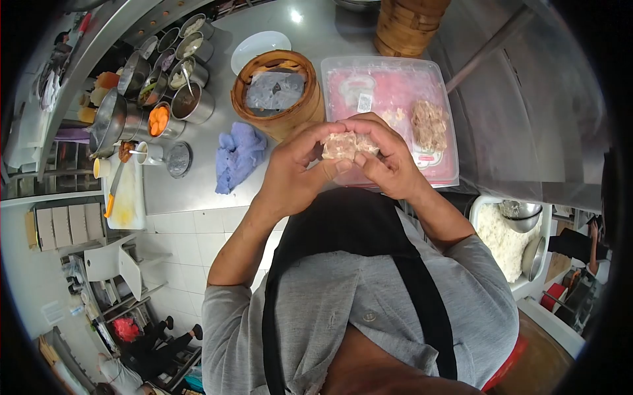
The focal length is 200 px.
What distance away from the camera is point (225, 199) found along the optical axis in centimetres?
54.2

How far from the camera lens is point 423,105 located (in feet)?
1.183

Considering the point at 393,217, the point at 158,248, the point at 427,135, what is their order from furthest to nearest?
the point at 158,248
the point at 427,135
the point at 393,217

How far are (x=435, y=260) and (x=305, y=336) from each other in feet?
0.591

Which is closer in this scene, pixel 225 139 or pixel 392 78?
pixel 392 78

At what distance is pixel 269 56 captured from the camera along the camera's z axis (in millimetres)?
283

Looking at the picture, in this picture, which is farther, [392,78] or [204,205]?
[204,205]

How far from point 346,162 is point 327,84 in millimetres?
302

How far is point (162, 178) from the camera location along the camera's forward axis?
568 millimetres

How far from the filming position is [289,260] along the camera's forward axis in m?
0.251

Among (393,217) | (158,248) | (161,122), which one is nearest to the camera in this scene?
(393,217)

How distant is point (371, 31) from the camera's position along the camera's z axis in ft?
1.465

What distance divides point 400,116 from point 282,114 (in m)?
0.285

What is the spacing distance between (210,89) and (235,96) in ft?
1.174

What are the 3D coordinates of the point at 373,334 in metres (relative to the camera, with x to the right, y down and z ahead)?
(0.056, 0.117, 0.139)

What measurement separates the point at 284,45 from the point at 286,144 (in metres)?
0.451

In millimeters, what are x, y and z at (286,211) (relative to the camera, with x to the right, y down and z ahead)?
(-25, 15, 240)

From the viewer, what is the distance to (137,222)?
22.68 inches

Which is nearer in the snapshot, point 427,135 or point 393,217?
point 393,217

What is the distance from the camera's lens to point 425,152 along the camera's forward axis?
0.407m

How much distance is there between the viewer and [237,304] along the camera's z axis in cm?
25.5

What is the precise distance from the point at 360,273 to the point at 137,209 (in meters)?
0.799

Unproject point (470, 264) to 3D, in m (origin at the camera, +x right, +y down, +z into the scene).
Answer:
(0.228, 0.091, 0.205)
